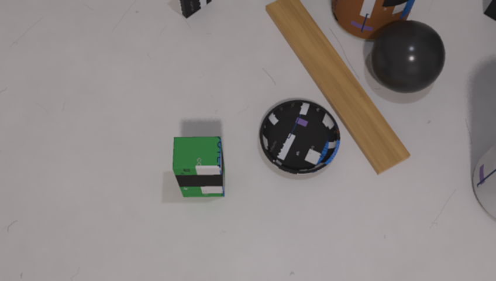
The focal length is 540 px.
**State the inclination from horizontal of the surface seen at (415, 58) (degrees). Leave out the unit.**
36

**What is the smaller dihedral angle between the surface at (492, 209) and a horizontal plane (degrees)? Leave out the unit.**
90

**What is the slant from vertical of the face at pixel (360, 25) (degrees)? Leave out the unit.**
0

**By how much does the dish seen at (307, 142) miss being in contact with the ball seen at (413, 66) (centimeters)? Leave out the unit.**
5

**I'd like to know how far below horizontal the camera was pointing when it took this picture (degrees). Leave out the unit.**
67

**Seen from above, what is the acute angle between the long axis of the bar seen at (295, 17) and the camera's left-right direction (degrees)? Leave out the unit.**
61

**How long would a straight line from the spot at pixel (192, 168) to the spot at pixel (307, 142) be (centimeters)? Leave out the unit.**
11

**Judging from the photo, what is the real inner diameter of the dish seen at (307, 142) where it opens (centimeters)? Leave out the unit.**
6

